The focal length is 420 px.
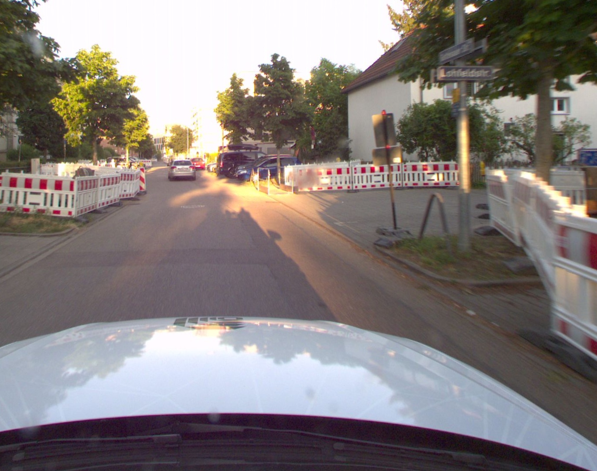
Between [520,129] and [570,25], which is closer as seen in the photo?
[570,25]

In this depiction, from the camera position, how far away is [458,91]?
21.5 ft

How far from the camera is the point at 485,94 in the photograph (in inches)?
311

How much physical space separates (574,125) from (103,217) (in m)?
19.5

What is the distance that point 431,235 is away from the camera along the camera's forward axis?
7.89 meters

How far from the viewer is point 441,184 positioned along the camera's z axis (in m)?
18.7

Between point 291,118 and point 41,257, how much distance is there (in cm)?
1842

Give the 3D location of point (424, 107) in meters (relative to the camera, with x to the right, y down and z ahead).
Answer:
(6.17, -6.44, 22.53)

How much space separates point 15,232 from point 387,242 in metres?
7.07

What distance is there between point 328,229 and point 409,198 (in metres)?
6.54

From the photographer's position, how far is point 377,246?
755 centimetres

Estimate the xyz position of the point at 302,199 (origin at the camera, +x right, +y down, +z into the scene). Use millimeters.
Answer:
(46, -1313, 15872)

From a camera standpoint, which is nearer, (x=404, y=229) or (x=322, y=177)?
(x=404, y=229)

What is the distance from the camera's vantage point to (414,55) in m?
8.59

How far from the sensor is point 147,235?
324 inches

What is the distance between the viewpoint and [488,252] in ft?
22.3

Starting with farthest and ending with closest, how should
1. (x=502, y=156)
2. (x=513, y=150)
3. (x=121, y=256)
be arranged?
(x=513, y=150)
(x=502, y=156)
(x=121, y=256)

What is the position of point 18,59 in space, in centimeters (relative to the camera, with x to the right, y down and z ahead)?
(-545, -332, 693)

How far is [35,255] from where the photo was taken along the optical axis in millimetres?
6463

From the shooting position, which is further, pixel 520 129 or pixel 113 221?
pixel 520 129

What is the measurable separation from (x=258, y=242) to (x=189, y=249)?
1330 millimetres

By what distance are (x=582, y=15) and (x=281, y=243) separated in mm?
5544

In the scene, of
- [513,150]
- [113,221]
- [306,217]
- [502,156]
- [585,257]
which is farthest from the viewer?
[513,150]
